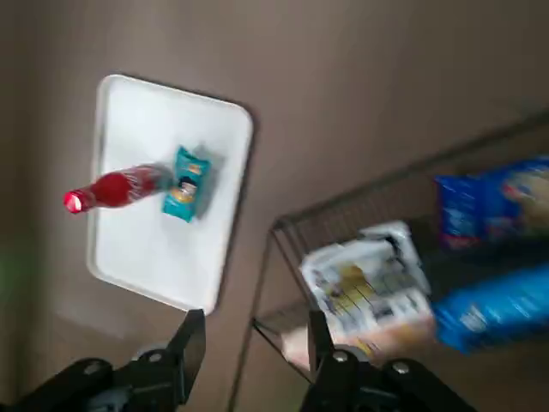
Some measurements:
Q1. Which one is farther, camera-wise: the tray seen at (141, 249) or pixel (303, 103)?
[1] the tray seen at (141, 249)
[2] pixel (303, 103)
A1. 1

Q2. For this image, determine the depth of pixel (432, 112).
[1] 29.9 centimeters
[2] 13.5 centimeters
[3] 44.5 centimeters
[4] 20.1 centimeters
A2. 3

Q3. Along the camera's viewing axis, how much farther is pixel (116, 366) than pixel (432, 389)?
[1] 60.5 centimeters
[2] 37.5 centimeters
[3] 23.3 centimeters
A3. 1

